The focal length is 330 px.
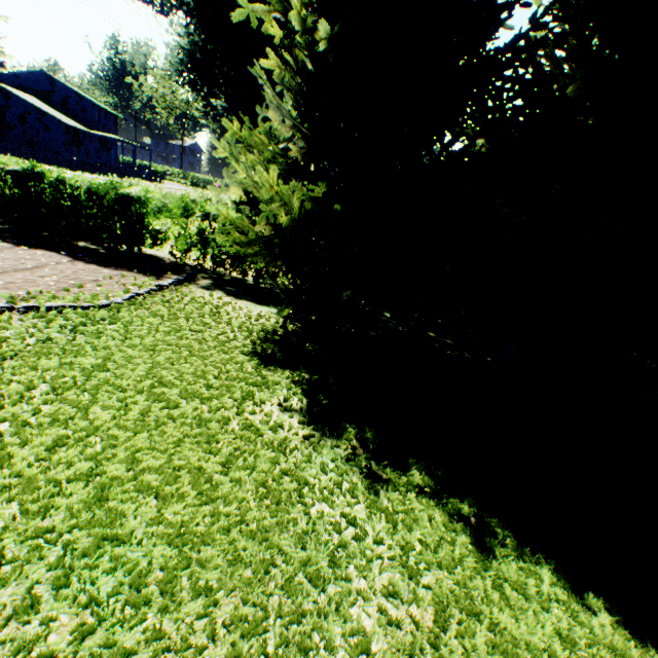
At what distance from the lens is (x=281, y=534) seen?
2.63m

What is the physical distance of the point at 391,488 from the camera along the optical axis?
3242 millimetres

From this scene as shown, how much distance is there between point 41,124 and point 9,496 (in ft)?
166

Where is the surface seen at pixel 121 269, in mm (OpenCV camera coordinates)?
(-5018, -1432, 7969)

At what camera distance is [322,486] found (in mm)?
3115

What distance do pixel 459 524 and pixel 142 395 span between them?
3613 millimetres

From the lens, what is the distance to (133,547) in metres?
2.28

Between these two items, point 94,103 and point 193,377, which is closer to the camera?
point 193,377

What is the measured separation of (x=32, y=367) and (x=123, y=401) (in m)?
1.25

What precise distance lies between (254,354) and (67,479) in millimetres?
3017

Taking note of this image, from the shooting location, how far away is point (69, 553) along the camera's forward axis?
2219 millimetres

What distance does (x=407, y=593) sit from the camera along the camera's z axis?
8.05ft

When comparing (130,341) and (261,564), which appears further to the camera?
(130,341)

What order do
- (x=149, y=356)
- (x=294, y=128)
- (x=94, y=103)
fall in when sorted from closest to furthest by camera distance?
(x=149, y=356) → (x=294, y=128) → (x=94, y=103)

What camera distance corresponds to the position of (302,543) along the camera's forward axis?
258 cm

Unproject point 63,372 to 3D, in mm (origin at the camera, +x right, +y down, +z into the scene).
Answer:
(-3107, 511, 3846)

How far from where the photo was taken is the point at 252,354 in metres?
5.22

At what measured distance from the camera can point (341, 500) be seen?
3.06 m

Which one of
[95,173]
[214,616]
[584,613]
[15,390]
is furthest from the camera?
[95,173]

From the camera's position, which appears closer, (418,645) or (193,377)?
(418,645)

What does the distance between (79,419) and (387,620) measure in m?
3.22

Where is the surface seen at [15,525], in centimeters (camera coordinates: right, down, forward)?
(-219, 138, 230)

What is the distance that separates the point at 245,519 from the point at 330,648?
1.03 m
